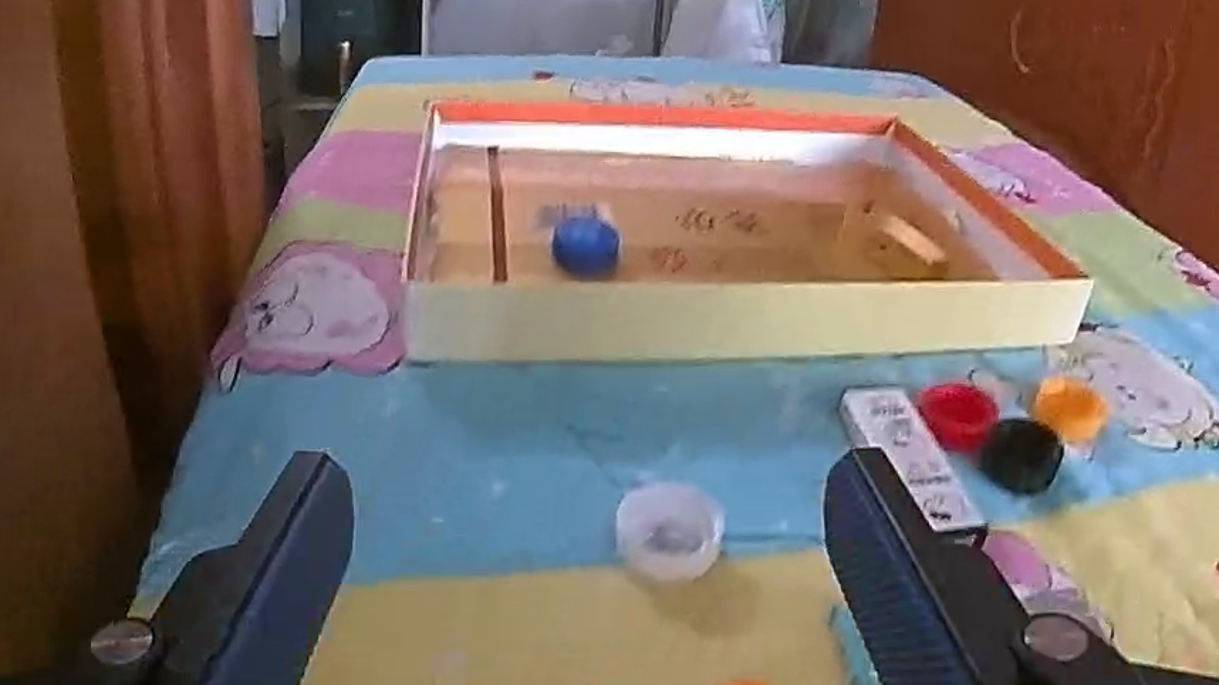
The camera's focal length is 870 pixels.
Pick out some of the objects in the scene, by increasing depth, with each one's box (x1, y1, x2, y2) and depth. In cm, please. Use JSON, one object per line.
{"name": "black bottle cap", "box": [976, 416, 1064, 495], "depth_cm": 26.7}
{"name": "white remote control", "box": [841, 388, 987, 533], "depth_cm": 28.7}
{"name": "orange bottle cap", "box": [1030, 375, 1108, 445], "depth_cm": 29.7}
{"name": "red bottle cap", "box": [914, 381, 999, 453], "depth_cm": 29.9}
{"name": "blue ball", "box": [551, 213, 621, 279], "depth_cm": 38.3}

